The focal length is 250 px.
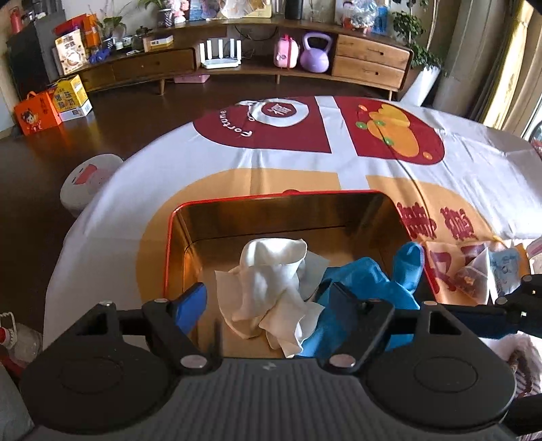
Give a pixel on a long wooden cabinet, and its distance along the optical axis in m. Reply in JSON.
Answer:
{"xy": [271, 64], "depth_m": 1.402}

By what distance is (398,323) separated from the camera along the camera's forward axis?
0.285 ft

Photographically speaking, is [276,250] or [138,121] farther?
[138,121]

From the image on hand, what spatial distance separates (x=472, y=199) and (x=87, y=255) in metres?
0.529

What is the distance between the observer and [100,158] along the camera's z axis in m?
0.785

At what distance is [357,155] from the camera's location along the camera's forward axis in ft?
1.111

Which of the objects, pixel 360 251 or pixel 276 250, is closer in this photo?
pixel 276 250

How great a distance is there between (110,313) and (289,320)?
0.361 feet

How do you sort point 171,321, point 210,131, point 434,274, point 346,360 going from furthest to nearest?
point 210,131 → point 434,274 → point 171,321 → point 346,360

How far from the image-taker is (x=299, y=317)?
0.513 ft

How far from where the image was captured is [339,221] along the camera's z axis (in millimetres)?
236

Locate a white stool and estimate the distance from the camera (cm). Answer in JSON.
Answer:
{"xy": [88, 176], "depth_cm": 72.6}

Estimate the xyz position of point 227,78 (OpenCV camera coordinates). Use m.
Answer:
(-0.297, -1.055, 1.588)

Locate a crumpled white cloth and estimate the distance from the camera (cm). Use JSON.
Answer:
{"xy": [271, 282], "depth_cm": 16.4}

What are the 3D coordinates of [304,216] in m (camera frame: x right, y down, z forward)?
(0.031, -0.008, 0.224)

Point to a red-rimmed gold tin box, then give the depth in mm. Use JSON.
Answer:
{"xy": [176, 217], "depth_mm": 187}

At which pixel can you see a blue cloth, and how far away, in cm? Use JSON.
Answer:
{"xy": [366, 282], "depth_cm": 15.7}

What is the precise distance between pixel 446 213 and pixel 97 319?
0.376 meters

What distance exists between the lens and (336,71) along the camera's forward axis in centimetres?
133.8

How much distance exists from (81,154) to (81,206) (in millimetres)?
735

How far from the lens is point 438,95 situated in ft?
4.698

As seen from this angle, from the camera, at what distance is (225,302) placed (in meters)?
0.172
